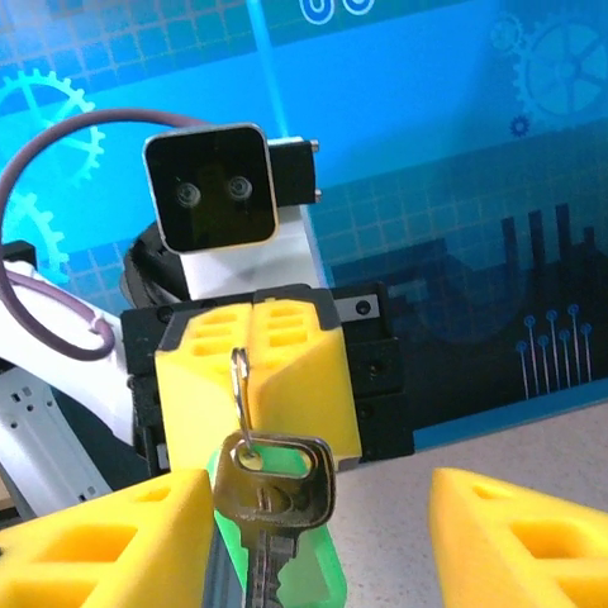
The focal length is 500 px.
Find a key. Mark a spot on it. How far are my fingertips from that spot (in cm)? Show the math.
Where the fingertips would meet: pixel (319, 493), depth ~ 9.3 cm
Key: pixel (272, 507), depth ~ 10.1 cm
Forward = object depth - fingertip depth = 10.1 - 9.3 = 0.8 cm
Right of the fingertips ~ -0.9 cm
Down from the fingertips ~ 0.6 cm
Total distance = sqrt(forward**2 + right**2 + down**2) = sqrt(0.8**2 + (-0.9)**2 + 0.6**2) = 1.3 cm
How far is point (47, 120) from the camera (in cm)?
64.6
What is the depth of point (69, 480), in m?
0.431
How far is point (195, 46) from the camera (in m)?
0.636
